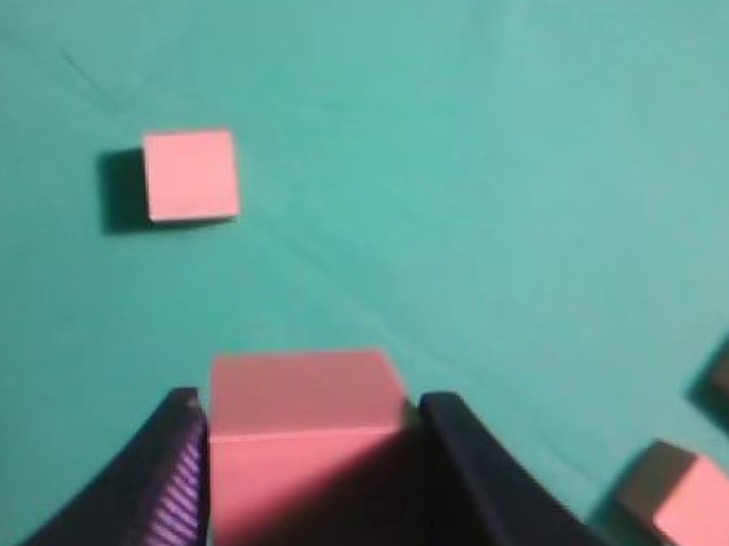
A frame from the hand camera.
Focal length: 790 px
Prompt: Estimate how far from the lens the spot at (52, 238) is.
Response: Its depth is about 28.3 cm.

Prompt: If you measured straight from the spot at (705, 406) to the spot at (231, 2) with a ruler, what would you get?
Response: I get 24.5 cm.

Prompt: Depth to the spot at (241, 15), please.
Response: Looks like 29.3 cm.

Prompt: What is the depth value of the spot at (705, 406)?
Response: Depth: 33.2 cm.

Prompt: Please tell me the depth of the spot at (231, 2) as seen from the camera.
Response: About 29.3 cm from the camera.

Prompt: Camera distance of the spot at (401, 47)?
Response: Close to 30.7 cm.

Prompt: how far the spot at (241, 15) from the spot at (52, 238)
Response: About 10.9 cm.

